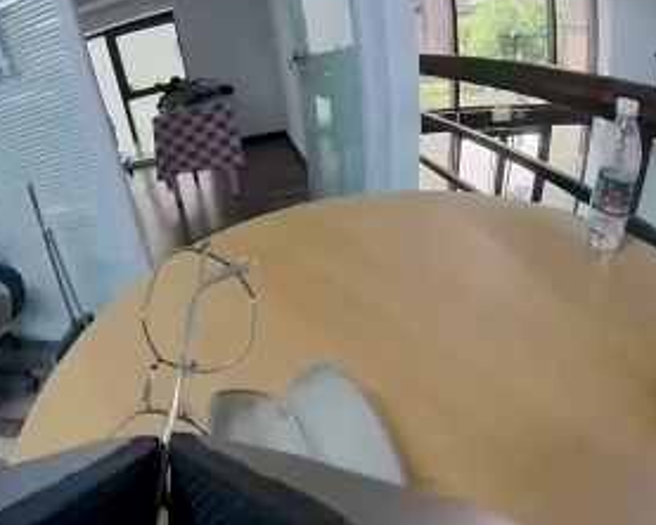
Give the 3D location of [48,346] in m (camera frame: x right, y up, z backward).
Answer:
(-1.286, -0.429, -1.317)

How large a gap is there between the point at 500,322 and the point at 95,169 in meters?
1.214

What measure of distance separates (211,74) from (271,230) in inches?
137.67

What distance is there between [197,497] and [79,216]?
1361 millimetres

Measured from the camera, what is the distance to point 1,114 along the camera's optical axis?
0.818m

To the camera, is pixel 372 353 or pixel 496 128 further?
pixel 496 128

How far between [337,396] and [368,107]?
1043 millimetres

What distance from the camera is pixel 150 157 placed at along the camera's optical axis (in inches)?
144.13

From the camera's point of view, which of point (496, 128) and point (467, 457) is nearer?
point (467, 457)

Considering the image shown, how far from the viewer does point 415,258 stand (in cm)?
57.4

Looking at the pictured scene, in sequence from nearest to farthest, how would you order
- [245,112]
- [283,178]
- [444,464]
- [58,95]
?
[444,464] → [58,95] → [283,178] → [245,112]

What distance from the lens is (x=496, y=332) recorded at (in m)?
0.440

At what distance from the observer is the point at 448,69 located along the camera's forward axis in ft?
3.799

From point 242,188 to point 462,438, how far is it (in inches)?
108.66

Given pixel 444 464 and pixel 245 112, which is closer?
pixel 444 464

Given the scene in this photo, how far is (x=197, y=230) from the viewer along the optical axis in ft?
7.587

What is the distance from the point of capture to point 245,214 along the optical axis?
8.042 ft

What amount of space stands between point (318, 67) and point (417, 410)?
4.942ft

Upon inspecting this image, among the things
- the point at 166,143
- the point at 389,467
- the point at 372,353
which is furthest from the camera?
the point at 166,143

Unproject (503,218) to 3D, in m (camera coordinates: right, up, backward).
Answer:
(0.317, 0.075, -0.675)

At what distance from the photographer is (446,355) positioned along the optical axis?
41.2 cm

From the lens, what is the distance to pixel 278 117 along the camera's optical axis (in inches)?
149.12

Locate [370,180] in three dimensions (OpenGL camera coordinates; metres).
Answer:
(0.153, 0.278, -1.287)
